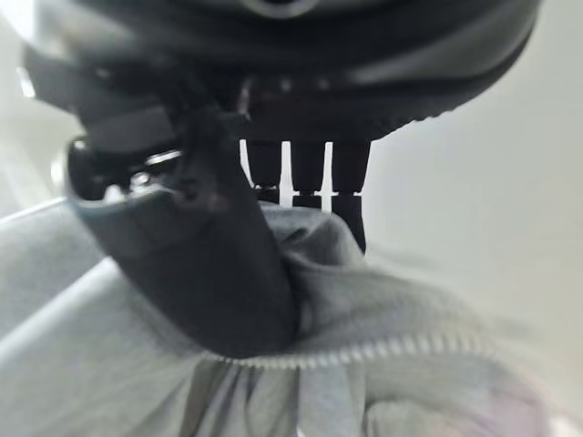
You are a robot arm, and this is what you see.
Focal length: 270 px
In this picture, how far from the camera is point [256, 413] in m?
About 0.071 metres.

Checking: how far is point [301, 296] from my camera right now in m?
Estimated at 0.070 metres.

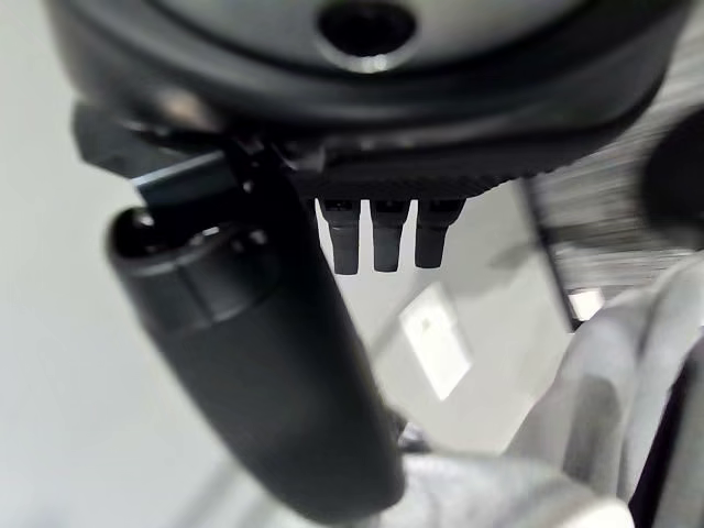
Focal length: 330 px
In this picture, how far from the camera is point [628, 204] in m?
About 0.571 metres.

Checking: how far is point [501, 249] from my camera right now in m?
Estimated at 0.570 metres.

